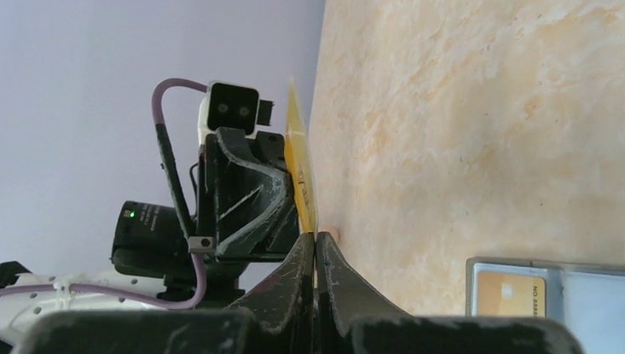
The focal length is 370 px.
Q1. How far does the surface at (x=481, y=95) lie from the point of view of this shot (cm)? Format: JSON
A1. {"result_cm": 28.5}

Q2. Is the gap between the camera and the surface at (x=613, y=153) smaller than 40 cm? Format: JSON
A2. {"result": true}

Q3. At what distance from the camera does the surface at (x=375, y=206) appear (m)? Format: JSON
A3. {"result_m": 0.436}

